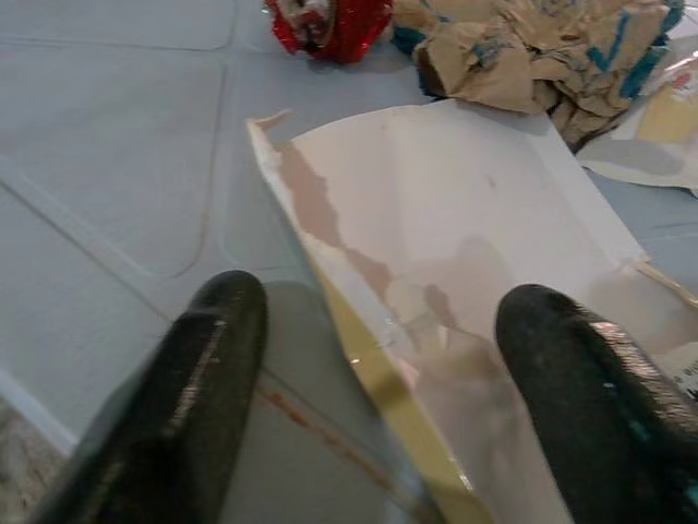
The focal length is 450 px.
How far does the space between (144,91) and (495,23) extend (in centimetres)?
13.5

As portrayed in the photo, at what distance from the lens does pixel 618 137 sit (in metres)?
0.175

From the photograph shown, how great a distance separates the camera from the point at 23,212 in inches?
4.57

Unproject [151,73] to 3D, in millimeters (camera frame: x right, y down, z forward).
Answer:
(-75, -70, 163)

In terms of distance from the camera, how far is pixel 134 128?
0.466 ft

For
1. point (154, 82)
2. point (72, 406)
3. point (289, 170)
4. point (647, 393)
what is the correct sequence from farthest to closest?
point (154, 82) > point (289, 170) > point (72, 406) > point (647, 393)

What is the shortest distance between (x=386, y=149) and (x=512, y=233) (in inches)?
1.95

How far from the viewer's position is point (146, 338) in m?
0.100

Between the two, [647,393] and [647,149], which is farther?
[647,149]

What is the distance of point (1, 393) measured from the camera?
88 mm

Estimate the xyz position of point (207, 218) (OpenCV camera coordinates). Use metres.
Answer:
(-0.041, -0.012, 0.125)

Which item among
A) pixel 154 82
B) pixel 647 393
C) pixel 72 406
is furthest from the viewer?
pixel 154 82

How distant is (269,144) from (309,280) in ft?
0.145

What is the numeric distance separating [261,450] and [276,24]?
148 mm

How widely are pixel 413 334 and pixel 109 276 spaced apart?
2.96 inches

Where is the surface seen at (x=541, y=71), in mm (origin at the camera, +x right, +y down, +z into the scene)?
(67, -68, 157)

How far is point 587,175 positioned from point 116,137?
16.7 cm

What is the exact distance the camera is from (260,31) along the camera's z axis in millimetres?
188

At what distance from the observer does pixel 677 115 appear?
0.172 metres

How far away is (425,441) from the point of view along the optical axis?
86 millimetres

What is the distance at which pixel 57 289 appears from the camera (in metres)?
0.104

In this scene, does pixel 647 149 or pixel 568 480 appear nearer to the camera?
pixel 568 480
